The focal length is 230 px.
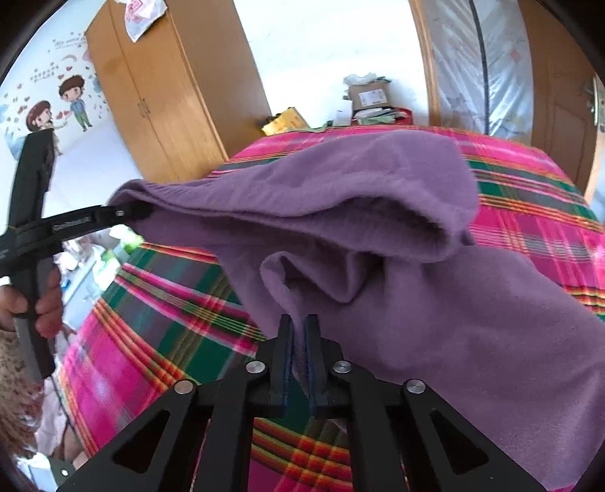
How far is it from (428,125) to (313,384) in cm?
141.0

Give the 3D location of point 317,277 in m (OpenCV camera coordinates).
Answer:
(0.010, 0.011, 0.151)

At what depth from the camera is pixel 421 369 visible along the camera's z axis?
111 mm

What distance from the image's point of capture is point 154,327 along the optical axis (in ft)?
0.672

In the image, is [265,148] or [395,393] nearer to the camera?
[395,393]

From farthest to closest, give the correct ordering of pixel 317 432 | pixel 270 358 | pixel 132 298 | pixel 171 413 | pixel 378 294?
pixel 132 298 → pixel 378 294 → pixel 317 432 → pixel 270 358 → pixel 171 413

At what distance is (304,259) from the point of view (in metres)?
0.154

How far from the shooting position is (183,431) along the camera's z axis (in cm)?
4.7

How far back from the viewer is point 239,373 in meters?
0.073

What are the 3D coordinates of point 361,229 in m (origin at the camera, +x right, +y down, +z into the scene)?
(0.034, -0.018, 0.129)

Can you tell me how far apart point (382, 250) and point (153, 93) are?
1.325 meters

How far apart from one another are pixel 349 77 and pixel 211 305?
1291 mm

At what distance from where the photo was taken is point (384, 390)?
0.069m

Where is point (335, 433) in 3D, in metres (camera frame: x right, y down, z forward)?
(0.020, 0.103, 0.111)

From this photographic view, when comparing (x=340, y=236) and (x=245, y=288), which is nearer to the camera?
(x=340, y=236)

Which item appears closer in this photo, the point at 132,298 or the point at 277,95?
the point at 132,298

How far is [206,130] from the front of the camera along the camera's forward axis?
90.1 centimetres

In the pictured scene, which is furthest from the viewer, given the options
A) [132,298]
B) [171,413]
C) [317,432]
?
[132,298]

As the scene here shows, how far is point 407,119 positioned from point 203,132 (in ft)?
3.234

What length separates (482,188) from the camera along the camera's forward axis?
0.224 metres

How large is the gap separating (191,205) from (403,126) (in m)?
0.490

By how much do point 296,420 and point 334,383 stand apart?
0.077 m

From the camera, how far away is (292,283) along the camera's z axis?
16.1 cm
